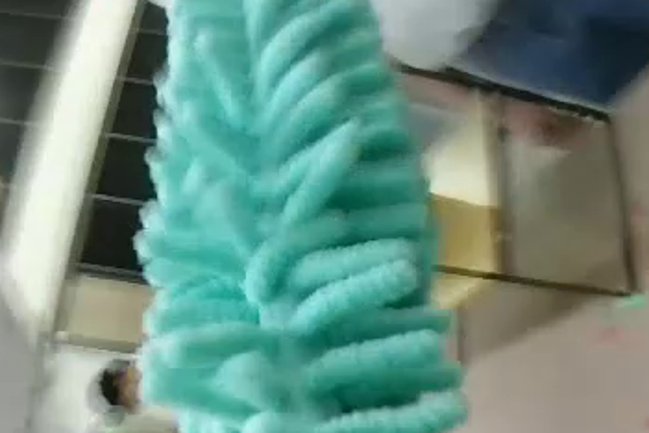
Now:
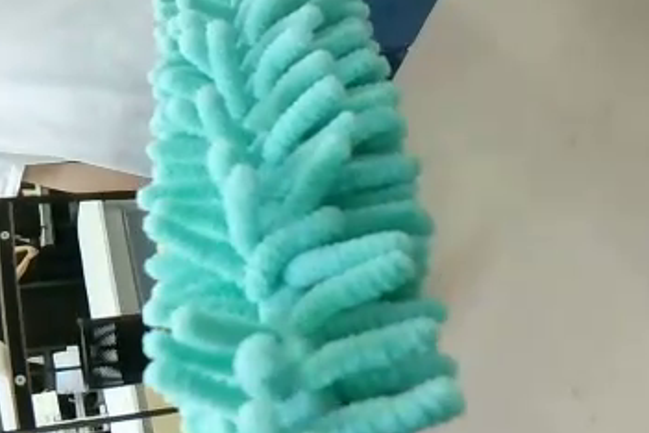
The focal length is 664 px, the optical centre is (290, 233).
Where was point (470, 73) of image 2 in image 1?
out of view
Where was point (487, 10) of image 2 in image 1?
out of view
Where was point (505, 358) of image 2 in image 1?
out of view
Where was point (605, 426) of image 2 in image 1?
out of view
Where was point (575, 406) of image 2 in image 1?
out of view
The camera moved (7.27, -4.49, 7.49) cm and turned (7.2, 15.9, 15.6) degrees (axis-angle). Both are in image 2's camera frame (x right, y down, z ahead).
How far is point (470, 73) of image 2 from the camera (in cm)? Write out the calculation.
Same point in image 1: out of view, so can't triangulate
Depth by eye ≈ 48.4 cm
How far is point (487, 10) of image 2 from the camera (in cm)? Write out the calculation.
Same point in image 1: out of view, so can't triangulate
Depth by eye ≈ 45.8 cm
